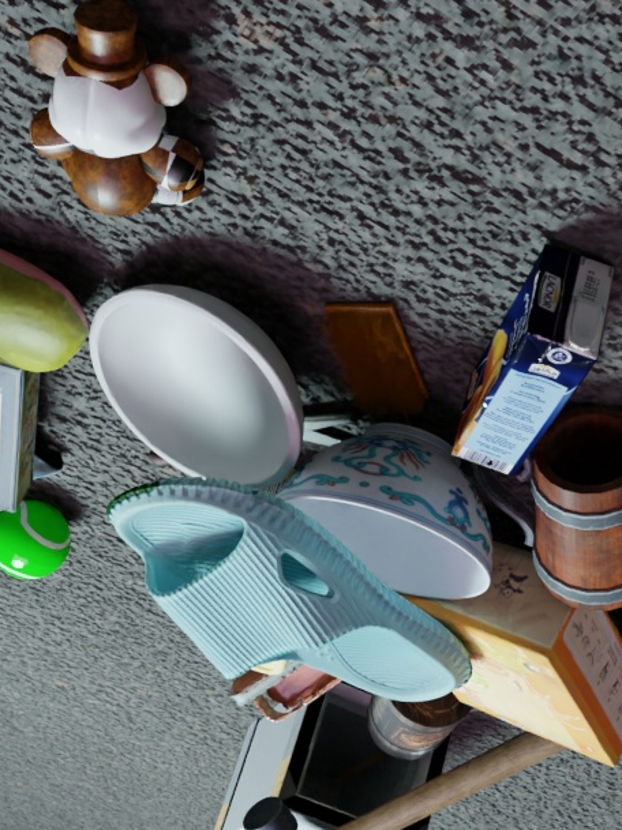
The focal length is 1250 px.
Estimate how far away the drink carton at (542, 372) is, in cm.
67.1
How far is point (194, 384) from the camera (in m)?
0.744
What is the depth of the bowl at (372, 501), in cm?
78.7
